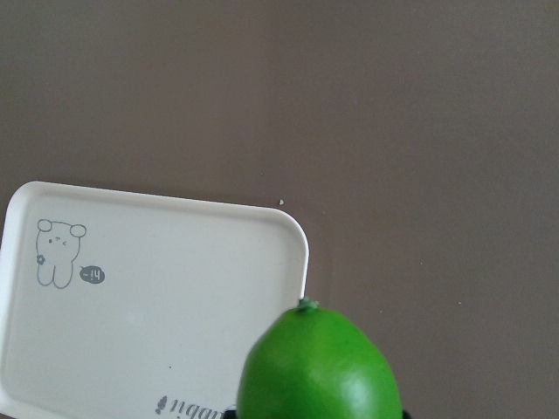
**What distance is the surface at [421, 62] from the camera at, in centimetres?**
30.5 centimetres.

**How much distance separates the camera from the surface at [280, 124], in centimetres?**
33.4 centimetres.

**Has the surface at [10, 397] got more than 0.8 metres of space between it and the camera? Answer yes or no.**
No.

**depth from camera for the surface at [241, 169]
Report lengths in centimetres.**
34.0 centimetres.

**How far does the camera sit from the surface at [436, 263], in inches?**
11.4 inches.

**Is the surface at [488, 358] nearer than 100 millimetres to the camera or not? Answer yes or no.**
No.

